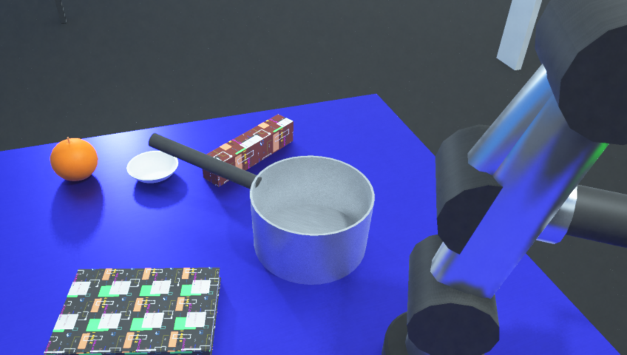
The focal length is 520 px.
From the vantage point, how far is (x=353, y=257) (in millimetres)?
703

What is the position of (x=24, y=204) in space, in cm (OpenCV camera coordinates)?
(-45.1, 4.2, 80.6)

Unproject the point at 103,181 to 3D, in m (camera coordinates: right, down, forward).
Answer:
(-0.348, 0.007, 0.858)

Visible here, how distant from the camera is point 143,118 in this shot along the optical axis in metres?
2.426

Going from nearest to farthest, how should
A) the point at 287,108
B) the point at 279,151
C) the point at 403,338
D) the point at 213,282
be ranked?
the point at 403,338 < the point at 213,282 < the point at 279,151 < the point at 287,108

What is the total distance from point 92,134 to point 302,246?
1939mm

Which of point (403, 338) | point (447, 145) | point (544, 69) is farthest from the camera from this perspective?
point (403, 338)

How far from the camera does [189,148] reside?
744 millimetres

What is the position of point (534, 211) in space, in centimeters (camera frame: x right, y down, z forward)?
(17.6, 2.7, 41.3)

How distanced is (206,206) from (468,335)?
46.4cm

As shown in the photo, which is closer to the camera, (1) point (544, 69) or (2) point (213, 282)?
(1) point (544, 69)

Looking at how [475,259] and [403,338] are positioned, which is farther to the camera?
[403,338]

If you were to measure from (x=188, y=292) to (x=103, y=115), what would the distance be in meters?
2.015

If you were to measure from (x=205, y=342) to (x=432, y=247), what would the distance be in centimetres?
28.3

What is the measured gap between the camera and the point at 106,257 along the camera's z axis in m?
0.727

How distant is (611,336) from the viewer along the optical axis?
1558 mm

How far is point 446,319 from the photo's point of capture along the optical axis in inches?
19.18

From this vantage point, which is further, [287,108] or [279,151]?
[287,108]

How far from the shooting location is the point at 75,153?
2.682 feet

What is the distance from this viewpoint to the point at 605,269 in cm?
177.5

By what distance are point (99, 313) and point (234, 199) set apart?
0.911ft

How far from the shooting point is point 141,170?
878 millimetres

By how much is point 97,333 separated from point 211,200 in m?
0.283
